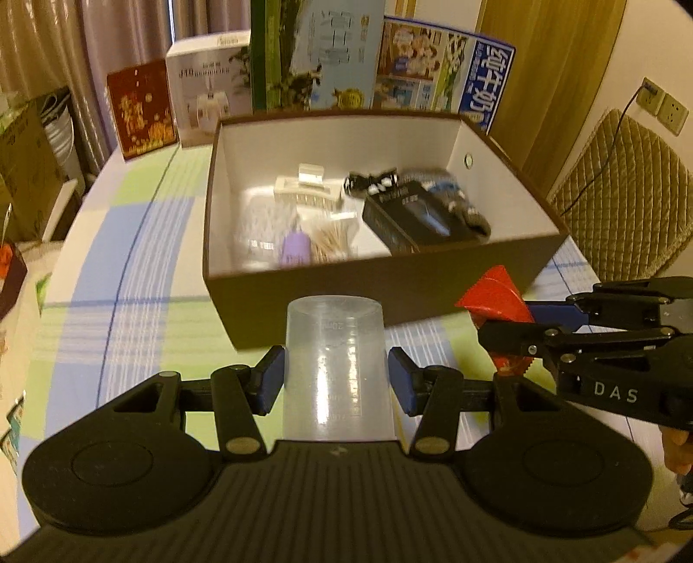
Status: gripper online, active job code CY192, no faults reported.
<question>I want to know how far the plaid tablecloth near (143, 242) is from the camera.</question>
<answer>36.4 cm</answer>
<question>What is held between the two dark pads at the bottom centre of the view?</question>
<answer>A clear, rounded plastic object</answer>
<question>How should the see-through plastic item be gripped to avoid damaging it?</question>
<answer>Hold it gently by its sides so that it doesn't get crushed.</answer>
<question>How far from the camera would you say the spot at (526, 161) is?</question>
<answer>82.1 cm</answer>
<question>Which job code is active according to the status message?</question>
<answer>CY192</answer>
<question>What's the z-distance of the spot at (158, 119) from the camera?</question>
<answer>44.5 cm</answer>
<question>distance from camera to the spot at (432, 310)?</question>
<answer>31.3 cm</answer>
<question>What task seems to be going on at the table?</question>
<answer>Items seem to be getting picked up and sorted into or out of an open box.</answer>
